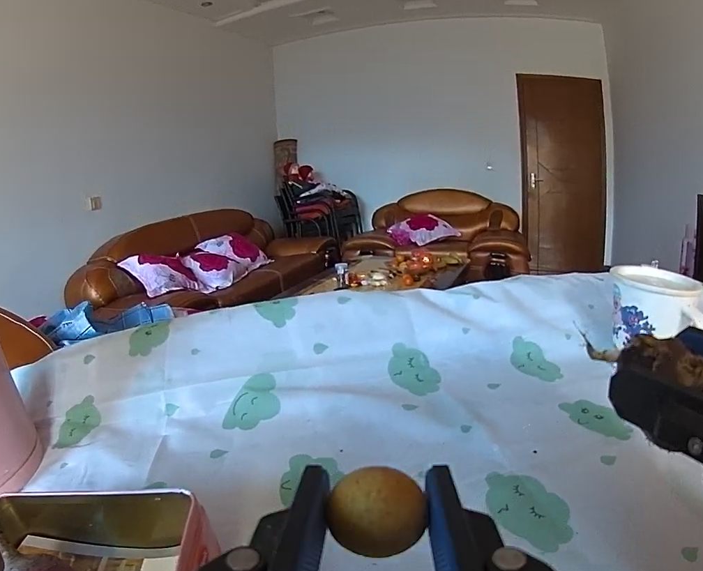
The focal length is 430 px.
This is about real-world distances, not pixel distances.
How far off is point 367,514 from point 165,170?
350.9 cm

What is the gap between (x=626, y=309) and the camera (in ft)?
1.09

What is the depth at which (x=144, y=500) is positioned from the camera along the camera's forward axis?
0.17 m

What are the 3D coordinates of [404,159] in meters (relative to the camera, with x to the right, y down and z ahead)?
(0.525, -1.315, 4.250)

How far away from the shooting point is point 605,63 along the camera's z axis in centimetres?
335.8

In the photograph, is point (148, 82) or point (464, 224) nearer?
point (148, 82)

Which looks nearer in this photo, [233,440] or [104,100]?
[233,440]

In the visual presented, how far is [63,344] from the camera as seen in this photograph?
3.504ft

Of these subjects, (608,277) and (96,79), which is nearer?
(608,277)

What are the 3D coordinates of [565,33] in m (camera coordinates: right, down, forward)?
(2.061, -2.722, 3.420)

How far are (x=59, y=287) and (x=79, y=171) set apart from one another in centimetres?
77.5

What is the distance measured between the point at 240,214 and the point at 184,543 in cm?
368.2

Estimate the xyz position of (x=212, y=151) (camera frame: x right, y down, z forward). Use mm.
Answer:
(-1252, -1255, 3620)

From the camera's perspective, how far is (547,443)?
0.836ft

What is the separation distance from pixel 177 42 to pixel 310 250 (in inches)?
89.97

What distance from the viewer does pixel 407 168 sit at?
13.978 ft

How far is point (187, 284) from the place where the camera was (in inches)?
91.68

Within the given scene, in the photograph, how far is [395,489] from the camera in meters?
0.10

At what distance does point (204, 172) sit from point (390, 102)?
6.508 ft

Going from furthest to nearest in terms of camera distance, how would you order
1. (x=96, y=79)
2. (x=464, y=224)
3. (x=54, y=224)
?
(x=464, y=224)
(x=96, y=79)
(x=54, y=224)

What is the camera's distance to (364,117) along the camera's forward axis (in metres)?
4.28

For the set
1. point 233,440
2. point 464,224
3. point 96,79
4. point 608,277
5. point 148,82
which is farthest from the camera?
point 464,224

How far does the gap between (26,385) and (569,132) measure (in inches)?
176.17
